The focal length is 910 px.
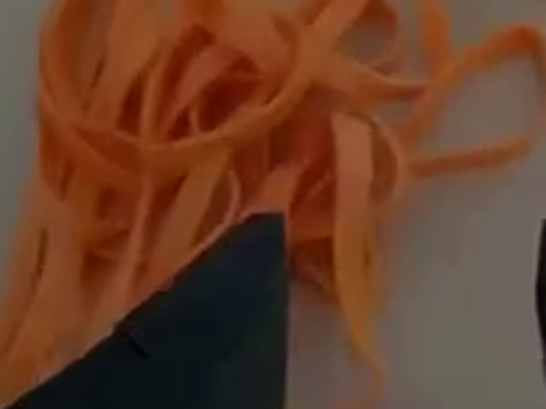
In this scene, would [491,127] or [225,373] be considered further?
[491,127]

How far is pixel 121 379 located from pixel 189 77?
0.11 m

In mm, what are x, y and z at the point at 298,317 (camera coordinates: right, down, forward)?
(5, 20, 168)

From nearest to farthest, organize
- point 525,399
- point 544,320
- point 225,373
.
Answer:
point 225,373 → point 544,320 → point 525,399

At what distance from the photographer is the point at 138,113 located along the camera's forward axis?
6.82 inches

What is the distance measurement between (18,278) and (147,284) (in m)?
0.03

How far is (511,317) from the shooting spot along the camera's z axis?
0.17 metres

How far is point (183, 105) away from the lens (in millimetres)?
172

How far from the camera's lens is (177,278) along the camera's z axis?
0.09 m

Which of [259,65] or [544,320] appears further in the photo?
[259,65]

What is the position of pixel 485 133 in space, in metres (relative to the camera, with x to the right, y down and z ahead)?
(0.044, -0.015, 0.183)

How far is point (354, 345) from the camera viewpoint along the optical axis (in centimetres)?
16.5

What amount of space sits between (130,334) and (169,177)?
0.292ft

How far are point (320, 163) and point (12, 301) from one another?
6.2cm

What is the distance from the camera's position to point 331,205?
0.17 meters

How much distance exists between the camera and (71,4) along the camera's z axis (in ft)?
0.63

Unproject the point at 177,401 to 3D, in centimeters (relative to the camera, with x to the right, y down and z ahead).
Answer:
(-0.7, 1.4, 6.6)

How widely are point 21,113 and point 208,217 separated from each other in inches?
2.16

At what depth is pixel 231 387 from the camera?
0.249 ft

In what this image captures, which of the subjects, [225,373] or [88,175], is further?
[88,175]

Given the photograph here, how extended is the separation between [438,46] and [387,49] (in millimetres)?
11

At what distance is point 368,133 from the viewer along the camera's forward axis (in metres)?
0.17

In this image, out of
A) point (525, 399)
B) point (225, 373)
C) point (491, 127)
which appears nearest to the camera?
point (225, 373)
